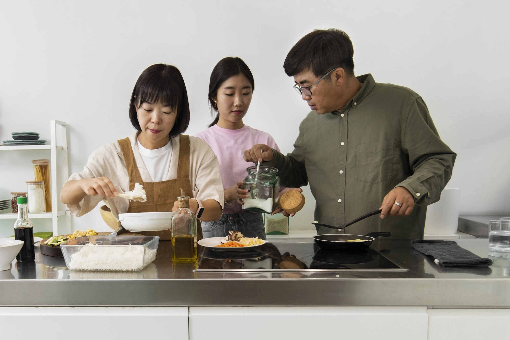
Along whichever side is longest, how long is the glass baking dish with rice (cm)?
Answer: 25 cm
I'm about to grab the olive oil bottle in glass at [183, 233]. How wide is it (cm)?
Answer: 7 cm
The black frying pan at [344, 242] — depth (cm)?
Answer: 161 cm
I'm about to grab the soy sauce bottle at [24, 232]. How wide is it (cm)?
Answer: 6 cm
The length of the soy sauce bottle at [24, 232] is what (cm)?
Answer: 19 cm
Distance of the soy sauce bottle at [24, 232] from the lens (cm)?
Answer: 155 cm
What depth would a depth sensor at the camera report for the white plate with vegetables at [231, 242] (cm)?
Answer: 164 cm
